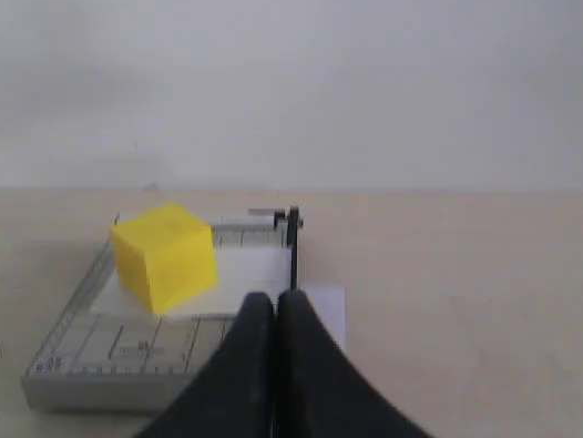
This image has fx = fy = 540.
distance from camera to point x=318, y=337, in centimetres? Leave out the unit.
9.6
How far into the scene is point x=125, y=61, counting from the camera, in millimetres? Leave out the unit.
641
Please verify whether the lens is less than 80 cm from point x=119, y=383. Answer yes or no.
yes
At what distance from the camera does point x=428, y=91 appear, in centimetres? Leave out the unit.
64.3
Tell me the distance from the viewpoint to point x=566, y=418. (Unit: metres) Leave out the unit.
0.394
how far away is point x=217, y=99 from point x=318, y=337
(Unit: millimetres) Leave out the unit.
596
